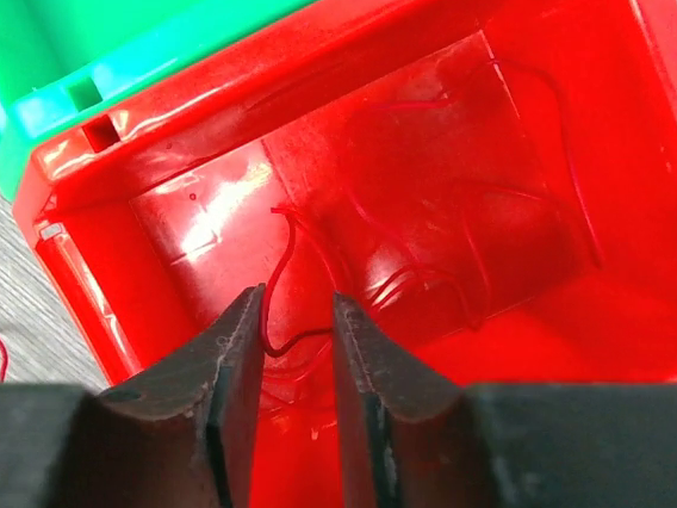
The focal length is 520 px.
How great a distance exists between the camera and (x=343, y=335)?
108mm

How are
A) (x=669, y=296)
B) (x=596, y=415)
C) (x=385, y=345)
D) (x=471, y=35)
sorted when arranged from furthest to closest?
(x=471, y=35)
(x=669, y=296)
(x=385, y=345)
(x=596, y=415)

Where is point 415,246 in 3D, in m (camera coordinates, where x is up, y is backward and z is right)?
(0.003, -0.195, 0.028)

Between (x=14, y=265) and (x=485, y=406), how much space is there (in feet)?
0.69

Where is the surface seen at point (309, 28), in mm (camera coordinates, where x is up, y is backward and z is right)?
(49, -110, -6)

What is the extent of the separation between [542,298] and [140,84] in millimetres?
152

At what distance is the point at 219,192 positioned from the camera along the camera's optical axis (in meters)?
0.19

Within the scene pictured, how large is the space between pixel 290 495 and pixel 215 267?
87mm

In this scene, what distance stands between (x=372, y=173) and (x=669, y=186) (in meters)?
0.09

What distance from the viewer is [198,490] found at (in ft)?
0.20

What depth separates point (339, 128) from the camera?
18.7cm

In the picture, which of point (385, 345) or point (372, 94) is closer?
point (385, 345)

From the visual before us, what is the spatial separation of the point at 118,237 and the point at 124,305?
2.7cm

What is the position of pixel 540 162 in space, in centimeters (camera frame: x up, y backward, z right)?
(3.3, -18.9, 7.2)

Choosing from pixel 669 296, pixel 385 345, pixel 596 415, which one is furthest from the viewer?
pixel 669 296

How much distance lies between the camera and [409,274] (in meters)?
0.20

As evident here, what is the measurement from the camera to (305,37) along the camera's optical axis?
0.11 m

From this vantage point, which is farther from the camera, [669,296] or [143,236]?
[143,236]

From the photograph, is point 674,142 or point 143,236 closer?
point 674,142

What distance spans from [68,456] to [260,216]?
160mm

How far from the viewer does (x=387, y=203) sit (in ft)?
0.63

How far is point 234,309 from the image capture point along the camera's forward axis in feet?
0.41

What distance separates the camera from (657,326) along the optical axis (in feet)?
0.45
